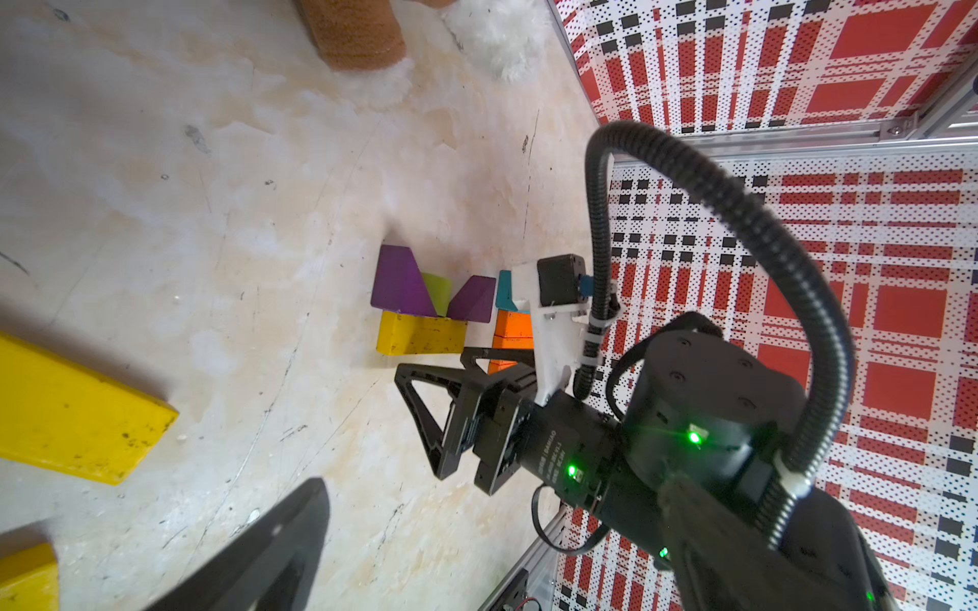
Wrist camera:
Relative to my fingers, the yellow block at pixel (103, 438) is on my left.
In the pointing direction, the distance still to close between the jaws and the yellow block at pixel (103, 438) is 3.2 cm.
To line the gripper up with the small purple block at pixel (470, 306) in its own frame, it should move 2.1 cm left and 5.8 cm down.
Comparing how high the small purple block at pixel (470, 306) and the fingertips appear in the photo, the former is higher.
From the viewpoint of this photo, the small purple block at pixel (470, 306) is 31.7 cm away.
